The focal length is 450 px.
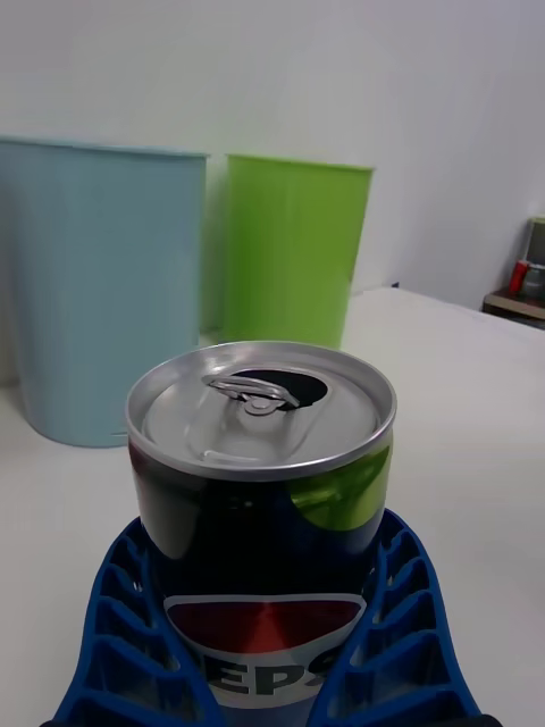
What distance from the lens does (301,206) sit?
436mm

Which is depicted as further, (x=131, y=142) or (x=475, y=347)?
(x=475, y=347)

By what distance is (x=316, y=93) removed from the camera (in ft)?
1.882

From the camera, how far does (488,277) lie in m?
1.284

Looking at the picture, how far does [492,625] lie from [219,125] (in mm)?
514

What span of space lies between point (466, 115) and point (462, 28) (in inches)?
6.01

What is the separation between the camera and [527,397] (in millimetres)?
514

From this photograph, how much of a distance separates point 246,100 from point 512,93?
764 mm

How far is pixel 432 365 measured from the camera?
0.573 meters

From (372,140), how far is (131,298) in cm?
54.2

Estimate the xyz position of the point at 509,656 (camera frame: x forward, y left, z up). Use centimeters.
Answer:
(23.2, -12.5, -15.2)

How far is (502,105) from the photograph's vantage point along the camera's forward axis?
94.3 cm

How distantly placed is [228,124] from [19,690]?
52.1 centimetres

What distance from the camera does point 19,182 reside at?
0.908 feet

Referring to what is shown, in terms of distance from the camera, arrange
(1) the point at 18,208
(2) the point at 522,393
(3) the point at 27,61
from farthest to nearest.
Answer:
(2) the point at 522,393 > (3) the point at 27,61 > (1) the point at 18,208

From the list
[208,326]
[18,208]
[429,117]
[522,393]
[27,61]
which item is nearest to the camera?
[18,208]

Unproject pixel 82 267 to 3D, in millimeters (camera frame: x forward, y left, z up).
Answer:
(299, 127, 66)

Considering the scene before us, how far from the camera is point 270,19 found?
488 mm

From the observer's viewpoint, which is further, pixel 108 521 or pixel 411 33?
pixel 411 33

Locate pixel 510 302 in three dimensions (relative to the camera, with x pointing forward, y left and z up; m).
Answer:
(1.359, -0.734, 0.193)

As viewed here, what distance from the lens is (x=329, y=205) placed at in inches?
17.33

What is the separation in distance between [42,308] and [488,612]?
0.346 meters

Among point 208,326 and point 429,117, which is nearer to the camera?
point 208,326
